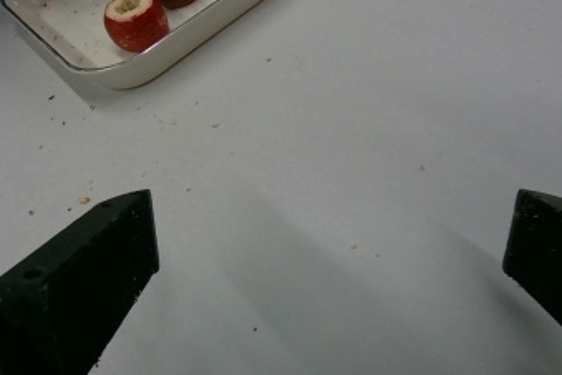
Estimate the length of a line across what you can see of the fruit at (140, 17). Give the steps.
Physical span ≈ 3.0 cm
Opposite edges: (109, 36), (160, 5)
Span in the image = √((160 − 109)² + (36 − 5)²) = 60 px
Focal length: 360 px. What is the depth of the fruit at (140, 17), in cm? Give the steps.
Depth = focal length × physical span ÷ span in the image = 360 × 3.0 ÷ 60 = 18.0 cm
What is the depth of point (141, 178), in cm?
14.7
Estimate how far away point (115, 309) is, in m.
0.071
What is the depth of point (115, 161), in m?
0.155
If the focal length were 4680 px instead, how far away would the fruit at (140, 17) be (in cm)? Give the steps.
Depth = focal length × physical span ÷ span in the image = 4680 × 3.0 ÷ 60 = 234.0 cm
